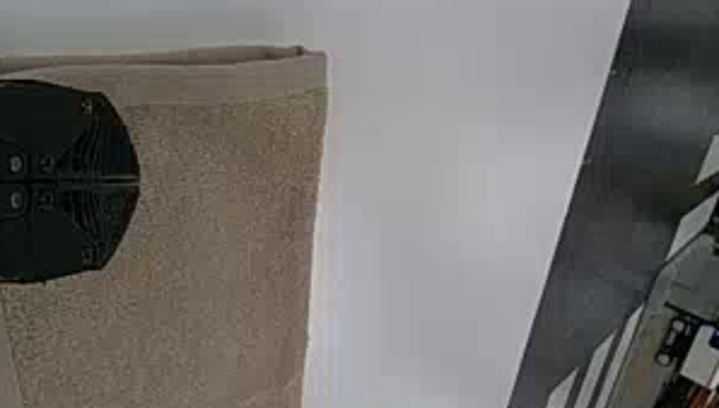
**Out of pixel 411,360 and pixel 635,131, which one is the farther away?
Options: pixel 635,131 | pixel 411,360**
pixel 635,131

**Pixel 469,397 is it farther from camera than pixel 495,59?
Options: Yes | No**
Yes

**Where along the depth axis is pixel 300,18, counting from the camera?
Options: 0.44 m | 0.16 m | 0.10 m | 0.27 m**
0.27 m

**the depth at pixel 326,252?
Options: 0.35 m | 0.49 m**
0.35 m

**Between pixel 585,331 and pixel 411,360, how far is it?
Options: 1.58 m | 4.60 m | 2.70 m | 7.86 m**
4.60 m

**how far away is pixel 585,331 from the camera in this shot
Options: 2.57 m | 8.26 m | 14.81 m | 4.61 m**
4.61 m

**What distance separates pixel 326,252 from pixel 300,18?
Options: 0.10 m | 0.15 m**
0.15 m

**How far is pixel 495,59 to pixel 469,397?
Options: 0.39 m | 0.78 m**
0.39 m

